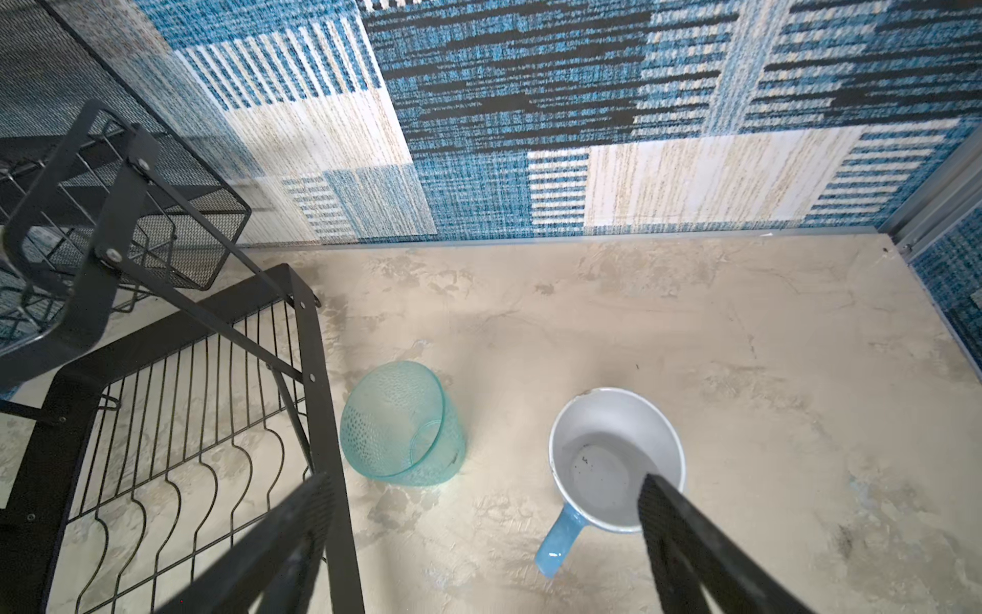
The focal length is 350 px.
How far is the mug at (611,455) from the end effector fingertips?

0.252 m

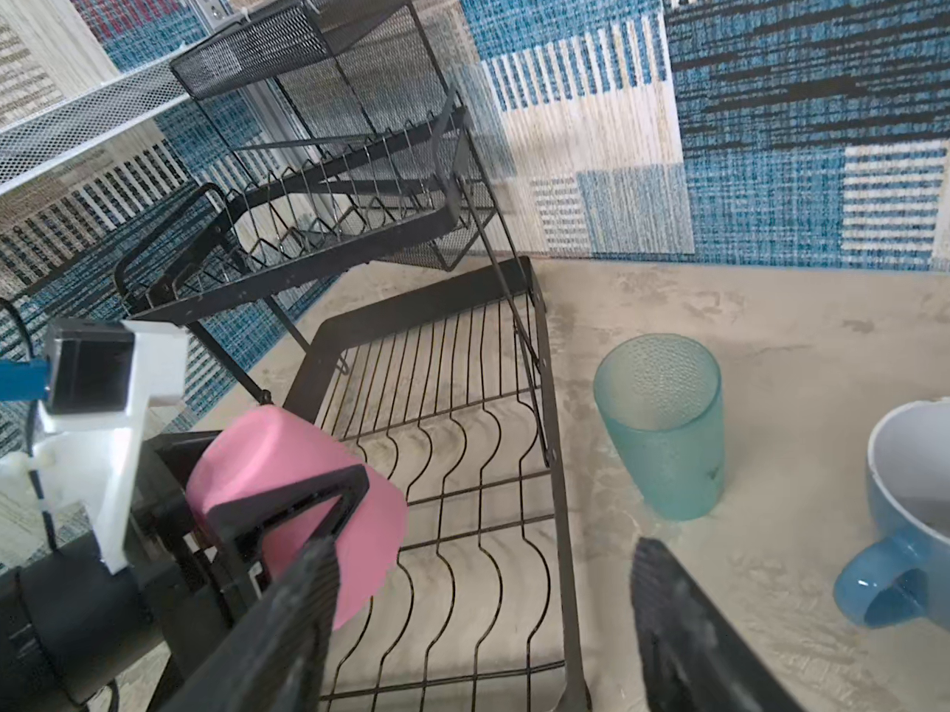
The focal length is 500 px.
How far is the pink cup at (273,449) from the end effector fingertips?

0.181 m

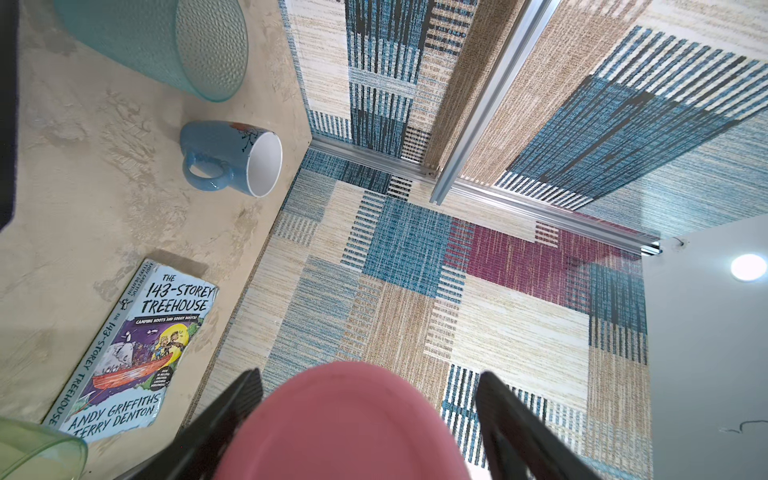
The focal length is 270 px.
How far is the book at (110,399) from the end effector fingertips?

0.401 m

